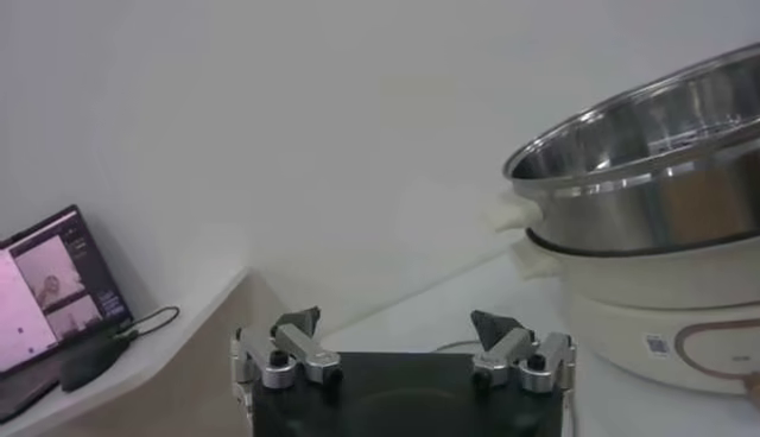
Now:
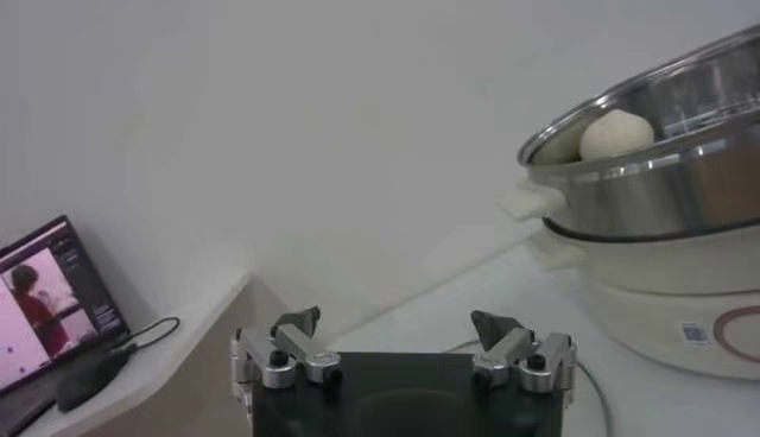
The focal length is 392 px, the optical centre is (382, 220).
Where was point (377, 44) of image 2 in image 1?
[379, 51]
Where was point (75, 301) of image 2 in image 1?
[82, 287]
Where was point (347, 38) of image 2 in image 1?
[350, 44]
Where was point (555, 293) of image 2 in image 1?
[539, 300]
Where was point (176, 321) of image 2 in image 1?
[176, 310]
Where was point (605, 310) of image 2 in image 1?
[580, 319]
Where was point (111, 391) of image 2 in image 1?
[111, 374]
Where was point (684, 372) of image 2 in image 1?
[650, 381]
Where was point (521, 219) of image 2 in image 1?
[501, 229]
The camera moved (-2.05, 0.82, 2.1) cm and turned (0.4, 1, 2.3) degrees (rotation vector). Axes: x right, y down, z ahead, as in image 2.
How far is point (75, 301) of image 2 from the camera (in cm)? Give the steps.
Same point in image 1: (82, 287)
Lens distortion: small
With the camera's turn undone = (82, 287) rotated by (-0.4, -1, -2.3) degrees = (74, 303)
Disparity in y = 303 − 301 = 2 px, too small to triangulate
Estimated depth ≈ 74.5 cm
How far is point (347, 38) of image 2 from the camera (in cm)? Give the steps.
Same point in image 1: (350, 44)
Lens distortion: small
With the camera's turn undone = (350, 44) rotated by (-0.4, -1, -2.3) degrees = (336, 49)
Disparity in x = 336 − 347 = -11 px
Pixels from centre = 336 − 382 = -46 px
Depth = (focal length × move right − pixels from centre × move ahead) / disparity = (392 × (-2.05) − (-46) × 2.1) / (-11) = (-803.6 − (-96.6)) / (-11) = -707 / (-11) = 64.3 cm
